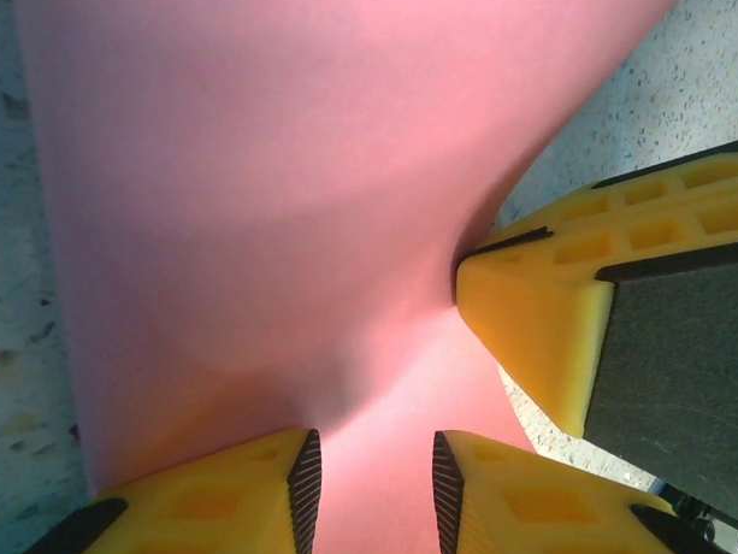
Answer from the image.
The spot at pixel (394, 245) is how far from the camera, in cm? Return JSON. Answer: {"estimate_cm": 9.4}
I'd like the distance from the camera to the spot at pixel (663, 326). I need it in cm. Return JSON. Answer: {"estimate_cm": 7.3}
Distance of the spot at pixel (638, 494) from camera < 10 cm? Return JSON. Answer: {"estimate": true}
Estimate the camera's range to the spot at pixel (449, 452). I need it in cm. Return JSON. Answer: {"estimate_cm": 7.7}
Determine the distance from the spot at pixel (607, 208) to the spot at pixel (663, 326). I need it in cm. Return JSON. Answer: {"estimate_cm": 3.6}
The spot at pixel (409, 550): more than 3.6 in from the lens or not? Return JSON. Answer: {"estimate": true}
